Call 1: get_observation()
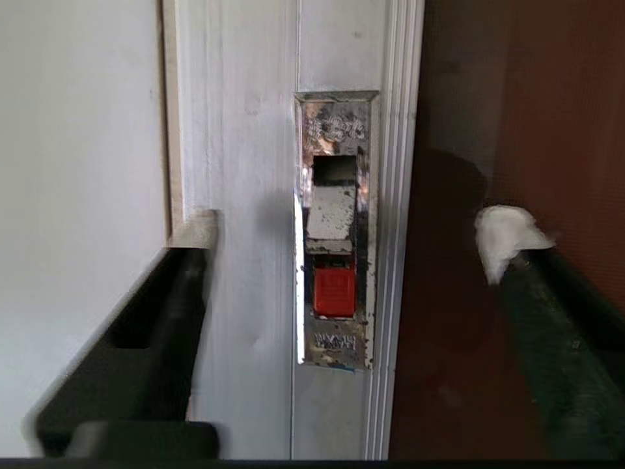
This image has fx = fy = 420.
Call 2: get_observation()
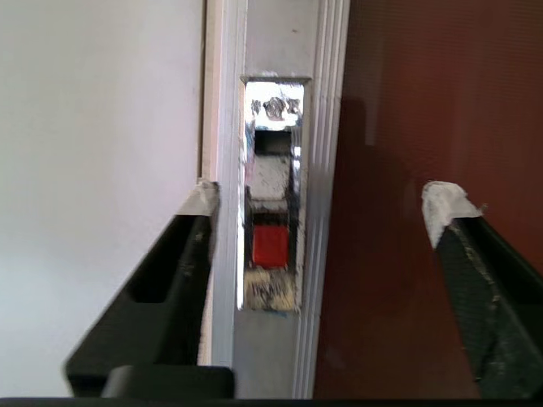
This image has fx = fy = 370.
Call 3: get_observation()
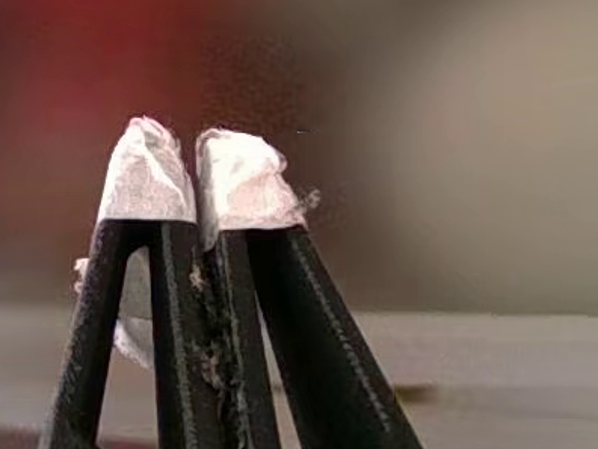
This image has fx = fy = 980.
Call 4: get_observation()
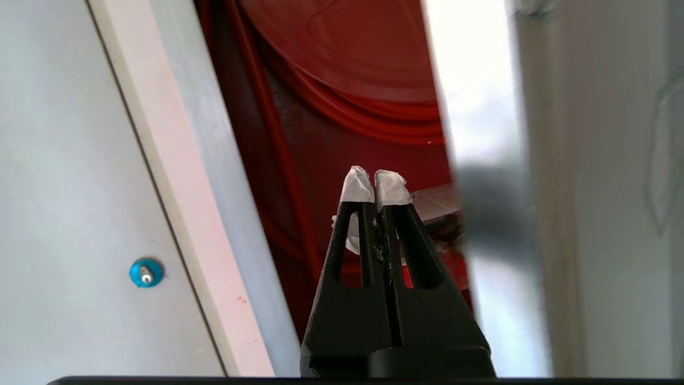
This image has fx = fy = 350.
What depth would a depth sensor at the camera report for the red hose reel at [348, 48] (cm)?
Roughly 38.0 centimetres.
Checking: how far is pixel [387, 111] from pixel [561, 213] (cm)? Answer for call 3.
Roughly 8.8 centimetres.
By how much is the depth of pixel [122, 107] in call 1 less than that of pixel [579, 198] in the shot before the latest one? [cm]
6.9 centimetres.
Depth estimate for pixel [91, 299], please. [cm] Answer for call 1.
Roughly 39.2 centimetres.
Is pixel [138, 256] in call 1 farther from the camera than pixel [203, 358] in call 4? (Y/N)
N.
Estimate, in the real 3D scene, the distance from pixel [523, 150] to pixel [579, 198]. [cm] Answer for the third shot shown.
Roughly 3.4 centimetres.
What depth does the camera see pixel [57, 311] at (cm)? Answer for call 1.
Roughly 40.0 centimetres.
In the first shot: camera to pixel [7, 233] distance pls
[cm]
Roughly 39.1 centimetres.
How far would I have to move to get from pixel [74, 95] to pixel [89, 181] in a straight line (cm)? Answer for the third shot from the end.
Roughly 11.0 centimetres.
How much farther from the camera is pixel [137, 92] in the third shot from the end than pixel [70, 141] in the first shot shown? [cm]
8.8 centimetres.
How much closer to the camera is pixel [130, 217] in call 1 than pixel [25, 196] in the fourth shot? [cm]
12.8 centimetres.
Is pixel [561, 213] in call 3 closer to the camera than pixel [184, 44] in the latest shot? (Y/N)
N.
